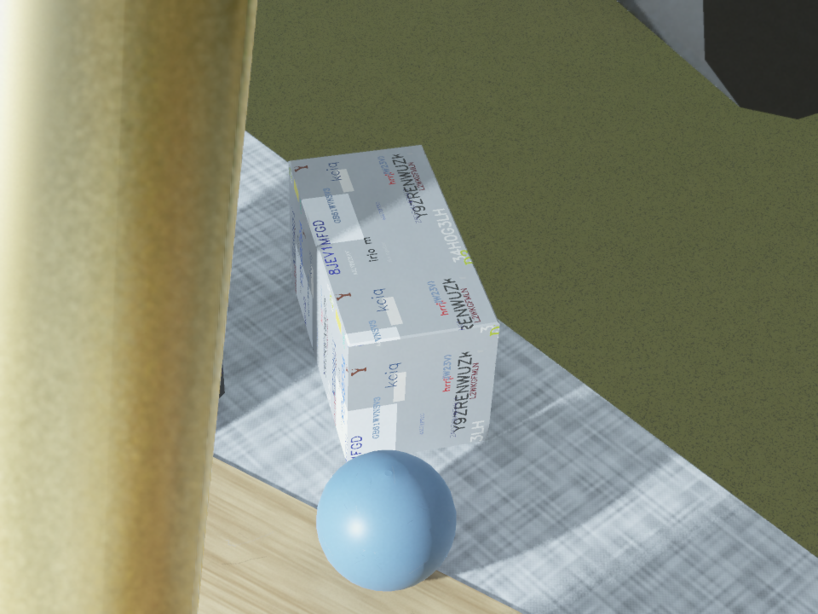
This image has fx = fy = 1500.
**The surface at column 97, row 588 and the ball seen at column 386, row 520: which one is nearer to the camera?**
the surface at column 97, row 588

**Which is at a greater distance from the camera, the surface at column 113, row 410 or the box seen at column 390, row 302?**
the box seen at column 390, row 302

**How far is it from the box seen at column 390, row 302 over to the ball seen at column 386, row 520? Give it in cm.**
10.4 centimetres

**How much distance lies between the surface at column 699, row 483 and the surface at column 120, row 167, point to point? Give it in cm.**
46.2 centimetres

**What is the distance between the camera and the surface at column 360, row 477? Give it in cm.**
59.0 centimetres

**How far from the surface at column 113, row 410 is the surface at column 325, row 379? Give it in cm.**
40.4 centimetres

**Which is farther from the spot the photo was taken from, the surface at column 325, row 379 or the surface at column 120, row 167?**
the surface at column 325, row 379

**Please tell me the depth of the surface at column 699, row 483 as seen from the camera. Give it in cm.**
66.9 centimetres

